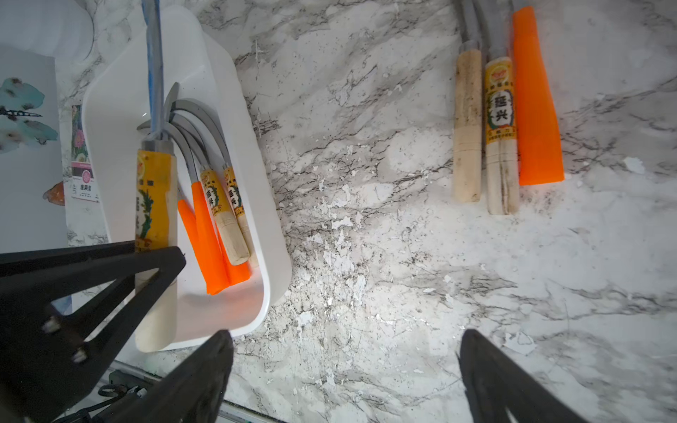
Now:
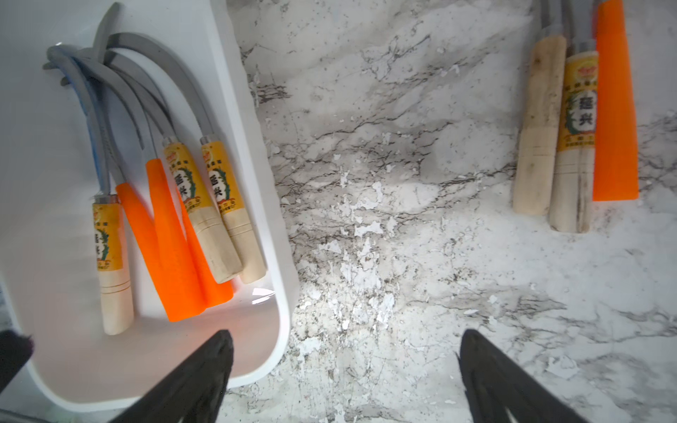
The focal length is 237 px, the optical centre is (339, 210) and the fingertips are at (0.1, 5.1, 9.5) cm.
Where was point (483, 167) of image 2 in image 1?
[428, 164]
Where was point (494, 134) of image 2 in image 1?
[435, 136]
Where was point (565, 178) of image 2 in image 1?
[491, 167]
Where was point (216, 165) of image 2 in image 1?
[232, 182]
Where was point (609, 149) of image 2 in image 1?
[530, 138]
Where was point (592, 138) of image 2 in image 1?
[508, 130]
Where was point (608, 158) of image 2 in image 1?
[529, 146]
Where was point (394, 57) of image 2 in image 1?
[351, 86]
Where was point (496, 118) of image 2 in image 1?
[435, 123]
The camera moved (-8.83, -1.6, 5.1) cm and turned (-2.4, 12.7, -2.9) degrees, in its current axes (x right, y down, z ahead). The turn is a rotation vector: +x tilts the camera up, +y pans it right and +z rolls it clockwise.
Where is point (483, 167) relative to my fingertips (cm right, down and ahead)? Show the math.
In image 1: (428, 164)
Lens distortion: small
With the camera's turn undone = (428, 164) rotated by (2.4, -12.7, 2.9) degrees = (375, 160)
Disparity in x = 375 - 483 = -108 px
Pixels from centre = 375 - 339 = 36 px
Depth = (focal length * move right - pixels from centre * move ahead) / disparity = (237 * (-8.83) - 36 * 5.1) / (-108) = (-2092.71 - 183.6) / (-108) = -2276.31 / (-108) = 21.1 cm
Right of the camera: about 12.8 cm
Down from the camera: about -3.5 cm
Offset = (right, down, depth) - fingertips = (12.8, -3.5, 21.1) - (0.1, 5.1, 9.5) = (12.7, -8.6, 11.6) cm
Would closing now pinch that exact spot? no
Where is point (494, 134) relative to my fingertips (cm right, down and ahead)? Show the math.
In image 1: (435, 136)
Lens distortion: small
With the camera's turn undone = (435, 136) rotated by (2.4, -12.7, 2.9) degrees = (382, 133)
Disparity in x = 382 - 494 = -112 px
Pixels from centre = 382 - 339 = 43 px
Depth = (focal length * move right - pixels from centre * move ahead) / disparity = (237 * (-8.83) - 43 * 5.1) / (-112) = (-2092.71 - 219.3) / (-112) = -2312.01 / (-112) = 20.6 cm
Right of the camera: about 13.5 cm
Down from the camera: about -6.1 cm
Offset = (right, down, depth) - fingertips = (13.5, -6.1, 20.6) - (0.1, 5.1, 9.5) = (13.4, -11.2, 11.1) cm
Would closing now pinch that exact spot? no
